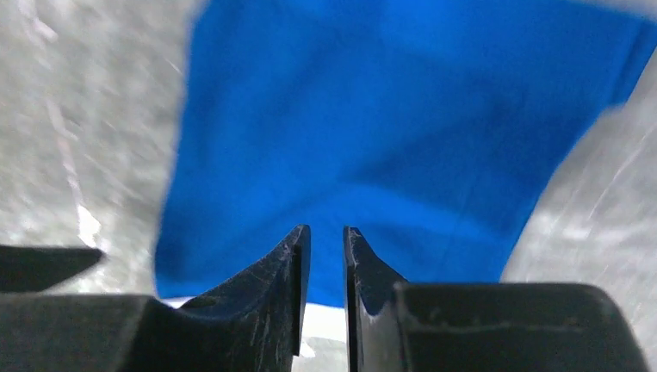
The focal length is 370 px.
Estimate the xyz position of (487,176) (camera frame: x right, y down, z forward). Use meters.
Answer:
(0.067, -0.004, 0.155)

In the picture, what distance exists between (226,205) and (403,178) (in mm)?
99

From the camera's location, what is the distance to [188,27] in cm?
18.3

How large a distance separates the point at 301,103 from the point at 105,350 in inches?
6.05

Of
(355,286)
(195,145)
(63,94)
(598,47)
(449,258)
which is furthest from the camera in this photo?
(63,94)

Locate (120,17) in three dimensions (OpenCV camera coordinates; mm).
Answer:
(-107, -86, 194)

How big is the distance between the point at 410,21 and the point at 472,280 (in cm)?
12.2

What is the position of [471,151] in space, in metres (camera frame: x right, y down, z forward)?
(0.060, -0.015, 0.155)

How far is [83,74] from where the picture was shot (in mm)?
218

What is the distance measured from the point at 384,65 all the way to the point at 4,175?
29.3cm

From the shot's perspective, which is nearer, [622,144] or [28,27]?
[622,144]

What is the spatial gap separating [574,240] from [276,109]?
14.8 cm

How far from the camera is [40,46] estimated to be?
0.22 m

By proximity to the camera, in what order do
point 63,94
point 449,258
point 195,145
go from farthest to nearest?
point 63,94 → point 195,145 → point 449,258

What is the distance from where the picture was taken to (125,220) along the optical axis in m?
0.25

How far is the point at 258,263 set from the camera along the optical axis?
104 millimetres

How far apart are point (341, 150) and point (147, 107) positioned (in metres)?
0.12

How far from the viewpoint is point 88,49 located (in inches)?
8.25

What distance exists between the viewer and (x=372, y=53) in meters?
0.16

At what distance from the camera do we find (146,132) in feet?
0.72

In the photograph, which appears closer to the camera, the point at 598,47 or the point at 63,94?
the point at 598,47

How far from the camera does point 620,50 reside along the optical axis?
12.8cm

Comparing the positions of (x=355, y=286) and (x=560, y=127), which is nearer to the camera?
(x=355, y=286)
